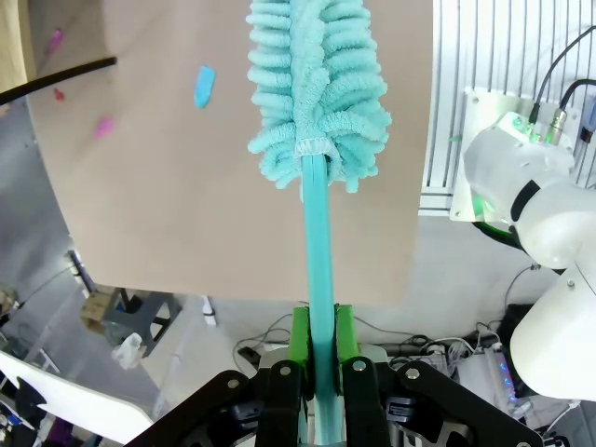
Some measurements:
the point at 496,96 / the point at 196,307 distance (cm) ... 186.6
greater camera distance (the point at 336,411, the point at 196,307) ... point at 196,307
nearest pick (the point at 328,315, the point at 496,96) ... point at 328,315
